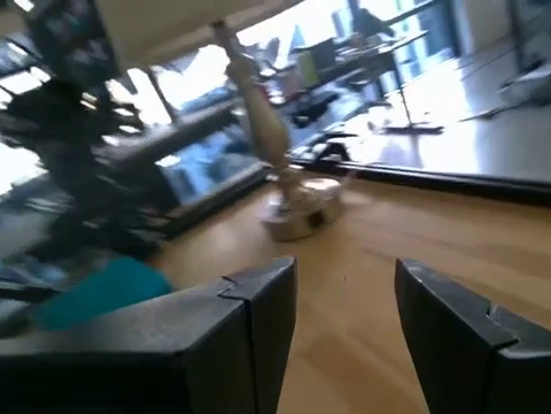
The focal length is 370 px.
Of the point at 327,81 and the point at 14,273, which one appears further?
the point at 327,81

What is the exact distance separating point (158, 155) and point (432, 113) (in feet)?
9.79

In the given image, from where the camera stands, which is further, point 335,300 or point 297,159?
point 297,159

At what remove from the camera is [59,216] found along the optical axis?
3.010ft

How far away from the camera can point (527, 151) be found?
6.749ft

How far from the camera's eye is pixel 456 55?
447.4cm

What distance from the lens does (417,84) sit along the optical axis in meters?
4.34

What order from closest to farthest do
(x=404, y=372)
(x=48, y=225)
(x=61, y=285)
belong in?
(x=404, y=372), (x=61, y=285), (x=48, y=225)

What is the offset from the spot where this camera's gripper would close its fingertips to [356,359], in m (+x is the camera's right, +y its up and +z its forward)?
(0.043, -0.105, 0.190)

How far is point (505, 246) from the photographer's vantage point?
0.33 meters

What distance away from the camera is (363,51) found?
284.6 cm

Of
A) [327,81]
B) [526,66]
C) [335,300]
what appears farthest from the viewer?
[526,66]

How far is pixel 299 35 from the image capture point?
11.752 feet

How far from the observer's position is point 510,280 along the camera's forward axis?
293mm

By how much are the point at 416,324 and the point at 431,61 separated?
4982 mm

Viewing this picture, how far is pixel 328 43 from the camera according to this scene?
8.799 feet

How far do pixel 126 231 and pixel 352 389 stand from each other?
551 millimetres

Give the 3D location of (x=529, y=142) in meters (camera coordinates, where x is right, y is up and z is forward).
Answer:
(1.570, 0.402, 2.141)

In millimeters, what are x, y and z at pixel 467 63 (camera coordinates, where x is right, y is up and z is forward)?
(2323, 1733, 4274)

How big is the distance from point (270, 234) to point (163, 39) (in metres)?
0.29

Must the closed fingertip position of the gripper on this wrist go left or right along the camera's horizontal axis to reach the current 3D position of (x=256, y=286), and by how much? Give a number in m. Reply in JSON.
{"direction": "left", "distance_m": 0.027}

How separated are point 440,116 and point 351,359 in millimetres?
3376

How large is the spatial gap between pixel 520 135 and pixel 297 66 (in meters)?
1.53

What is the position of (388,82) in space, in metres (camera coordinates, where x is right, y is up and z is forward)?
(1.219, 1.342, 3.911)

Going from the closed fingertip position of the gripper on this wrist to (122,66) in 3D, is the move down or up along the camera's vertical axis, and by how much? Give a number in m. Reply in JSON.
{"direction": "up", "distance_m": 0.169}

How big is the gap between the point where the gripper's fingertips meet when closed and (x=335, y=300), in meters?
0.28

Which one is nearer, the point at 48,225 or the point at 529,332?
the point at 529,332
